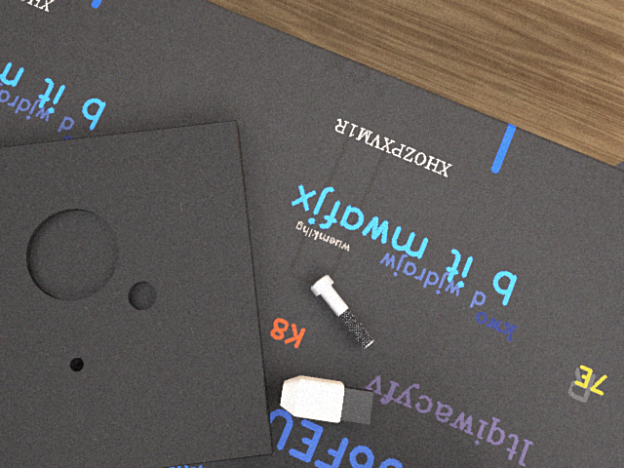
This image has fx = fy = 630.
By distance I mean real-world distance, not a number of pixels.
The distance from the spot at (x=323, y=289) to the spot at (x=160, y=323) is 0.07 m.
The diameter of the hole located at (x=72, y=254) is 0.04 m.
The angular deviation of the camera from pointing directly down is 9°.
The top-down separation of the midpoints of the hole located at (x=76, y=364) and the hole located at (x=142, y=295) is 0.04 m.
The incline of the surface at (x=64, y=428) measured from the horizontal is 0°.
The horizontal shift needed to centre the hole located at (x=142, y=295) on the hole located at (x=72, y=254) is 0.03 m.
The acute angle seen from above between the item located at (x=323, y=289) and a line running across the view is 52°.
